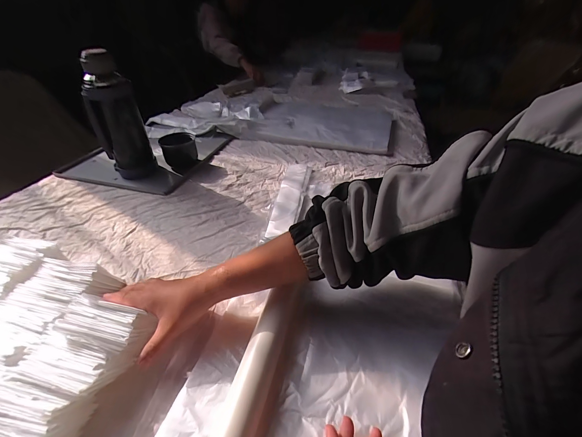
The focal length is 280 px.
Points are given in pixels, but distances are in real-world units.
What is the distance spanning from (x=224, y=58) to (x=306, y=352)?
1490 mm

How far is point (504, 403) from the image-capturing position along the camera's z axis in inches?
5.58

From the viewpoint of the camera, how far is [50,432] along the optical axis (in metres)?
0.25

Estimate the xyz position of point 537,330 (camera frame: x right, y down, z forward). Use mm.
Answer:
(120, 55, 137)

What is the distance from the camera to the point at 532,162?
0.18m

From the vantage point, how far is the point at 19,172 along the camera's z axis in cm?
98.7

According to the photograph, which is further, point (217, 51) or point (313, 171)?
point (217, 51)

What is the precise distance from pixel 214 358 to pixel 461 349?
27.4 cm

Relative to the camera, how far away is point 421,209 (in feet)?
0.82

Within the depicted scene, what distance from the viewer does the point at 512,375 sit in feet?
0.46

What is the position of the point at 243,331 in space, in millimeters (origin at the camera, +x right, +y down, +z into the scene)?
(-63, 149, 371)

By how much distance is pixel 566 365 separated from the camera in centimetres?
12.8

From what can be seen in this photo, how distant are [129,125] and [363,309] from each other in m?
0.65

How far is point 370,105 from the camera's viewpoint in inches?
45.74

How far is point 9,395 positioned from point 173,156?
55.0 centimetres

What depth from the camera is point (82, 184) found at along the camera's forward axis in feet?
2.21

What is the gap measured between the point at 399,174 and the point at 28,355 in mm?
433

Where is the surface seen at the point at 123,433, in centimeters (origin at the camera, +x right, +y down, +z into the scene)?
(-17.1, 22.0, 28.7)

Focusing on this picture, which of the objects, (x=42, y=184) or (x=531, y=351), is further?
(x=42, y=184)

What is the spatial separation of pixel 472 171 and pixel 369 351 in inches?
9.66

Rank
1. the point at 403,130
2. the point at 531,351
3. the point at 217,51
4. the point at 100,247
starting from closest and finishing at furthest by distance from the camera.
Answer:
1. the point at 531,351
2. the point at 100,247
3. the point at 403,130
4. the point at 217,51

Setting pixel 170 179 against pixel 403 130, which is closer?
pixel 170 179

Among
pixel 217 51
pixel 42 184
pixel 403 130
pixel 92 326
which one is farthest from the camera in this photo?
pixel 217 51
